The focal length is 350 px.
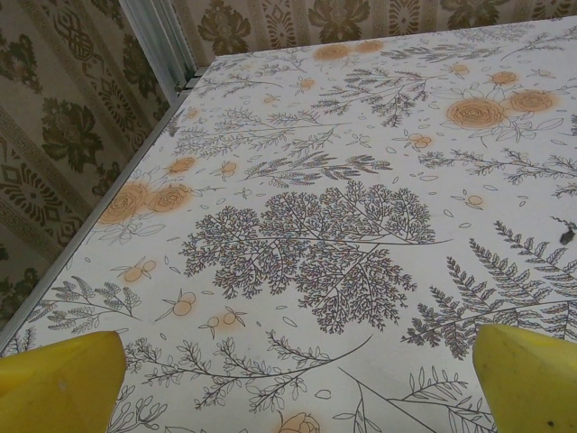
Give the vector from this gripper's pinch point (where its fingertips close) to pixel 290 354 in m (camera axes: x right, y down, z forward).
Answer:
(-0.002, 0.032, 0.076)

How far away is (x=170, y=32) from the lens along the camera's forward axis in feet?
1.428

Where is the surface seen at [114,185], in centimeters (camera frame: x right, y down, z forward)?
(-19.4, -3.5, 38.1)

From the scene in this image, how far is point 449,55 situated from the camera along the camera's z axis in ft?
1.082

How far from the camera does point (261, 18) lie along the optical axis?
0.414 metres

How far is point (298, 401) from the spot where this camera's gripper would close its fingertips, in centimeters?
7.7

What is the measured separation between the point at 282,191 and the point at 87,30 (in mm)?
282

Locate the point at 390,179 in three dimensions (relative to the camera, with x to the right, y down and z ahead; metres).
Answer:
(0.066, -0.025, 0.235)

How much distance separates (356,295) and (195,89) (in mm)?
307

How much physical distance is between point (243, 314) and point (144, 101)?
1.151 feet

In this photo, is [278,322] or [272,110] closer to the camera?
[278,322]

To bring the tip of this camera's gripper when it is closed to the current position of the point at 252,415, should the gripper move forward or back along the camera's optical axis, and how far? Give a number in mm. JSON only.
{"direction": "forward", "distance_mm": 61}

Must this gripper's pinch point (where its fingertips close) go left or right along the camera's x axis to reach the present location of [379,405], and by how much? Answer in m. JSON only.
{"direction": "right", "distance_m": 0.035}

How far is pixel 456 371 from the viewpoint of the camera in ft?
0.493

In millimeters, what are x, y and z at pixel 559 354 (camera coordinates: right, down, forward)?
(56, 29, 73)

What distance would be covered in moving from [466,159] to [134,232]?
235mm

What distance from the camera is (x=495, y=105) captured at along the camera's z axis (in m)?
0.266

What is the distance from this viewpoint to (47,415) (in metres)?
0.067

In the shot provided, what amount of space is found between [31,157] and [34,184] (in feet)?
0.076

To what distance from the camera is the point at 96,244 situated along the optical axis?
0.817 feet

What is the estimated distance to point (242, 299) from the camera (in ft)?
0.641

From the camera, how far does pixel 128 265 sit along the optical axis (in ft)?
0.751

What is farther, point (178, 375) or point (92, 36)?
point (92, 36)

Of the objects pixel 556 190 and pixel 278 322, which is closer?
pixel 278 322

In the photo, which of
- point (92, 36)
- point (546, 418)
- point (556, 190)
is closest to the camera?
point (546, 418)

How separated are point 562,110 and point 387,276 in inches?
7.43

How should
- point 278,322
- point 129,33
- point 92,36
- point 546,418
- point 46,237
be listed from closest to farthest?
point 546,418 < point 278,322 < point 46,237 < point 92,36 < point 129,33
